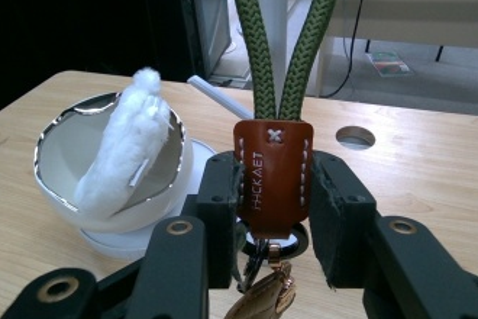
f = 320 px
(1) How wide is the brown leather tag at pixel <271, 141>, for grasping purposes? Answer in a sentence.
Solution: My estimate is 1.8 centimetres.
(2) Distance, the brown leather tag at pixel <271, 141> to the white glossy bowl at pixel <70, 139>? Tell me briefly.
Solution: Just about 29.0 centimetres.
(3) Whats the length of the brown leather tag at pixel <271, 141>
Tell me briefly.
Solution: Roughly 3.2 centimetres.
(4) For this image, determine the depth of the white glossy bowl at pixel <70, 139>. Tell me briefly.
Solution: About 30.8 centimetres from the camera.
